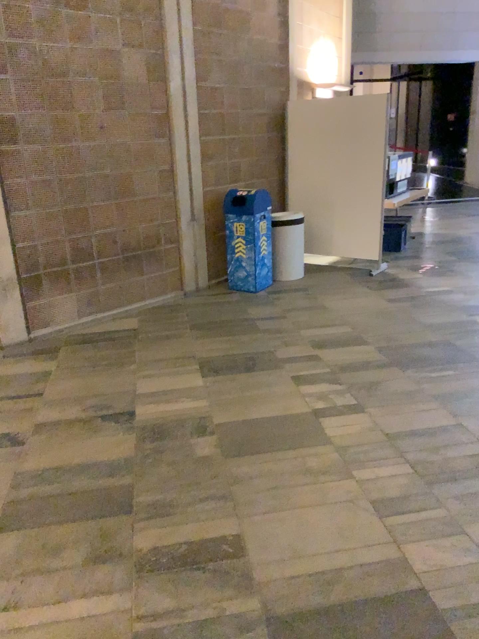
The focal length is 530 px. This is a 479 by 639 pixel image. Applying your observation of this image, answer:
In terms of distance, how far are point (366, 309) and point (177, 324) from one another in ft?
5.72

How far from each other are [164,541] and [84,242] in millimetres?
3141

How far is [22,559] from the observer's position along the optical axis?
215 centimetres

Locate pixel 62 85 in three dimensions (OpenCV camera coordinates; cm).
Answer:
(-142, -183, 426)

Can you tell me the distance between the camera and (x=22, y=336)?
4445 millimetres

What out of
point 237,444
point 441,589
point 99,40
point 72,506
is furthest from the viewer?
point 99,40

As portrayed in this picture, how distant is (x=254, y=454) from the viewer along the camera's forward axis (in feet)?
9.14

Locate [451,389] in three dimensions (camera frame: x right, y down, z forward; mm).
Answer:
(1346, 486, 3340)

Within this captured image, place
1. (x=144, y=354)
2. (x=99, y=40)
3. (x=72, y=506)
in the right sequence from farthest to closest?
(x=99, y=40), (x=144, y=354), (x=72, y=506)

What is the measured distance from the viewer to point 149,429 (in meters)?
3.05

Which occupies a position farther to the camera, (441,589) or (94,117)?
(94,117)

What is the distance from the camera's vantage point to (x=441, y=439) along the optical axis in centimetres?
282

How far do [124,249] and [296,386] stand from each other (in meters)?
2.35

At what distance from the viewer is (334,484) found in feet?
8.25

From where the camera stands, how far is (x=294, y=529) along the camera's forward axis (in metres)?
2.24

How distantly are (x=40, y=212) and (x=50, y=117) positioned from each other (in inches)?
29.8

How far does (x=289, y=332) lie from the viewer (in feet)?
14.6

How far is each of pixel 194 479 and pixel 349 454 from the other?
0.81 meters

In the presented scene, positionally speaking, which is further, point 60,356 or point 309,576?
point 60,356

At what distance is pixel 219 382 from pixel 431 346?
165 cm

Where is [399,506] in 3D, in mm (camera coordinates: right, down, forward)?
(712, 860, 2344)

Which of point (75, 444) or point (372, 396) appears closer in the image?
point (75, 444)

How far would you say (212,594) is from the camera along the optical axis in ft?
6.34
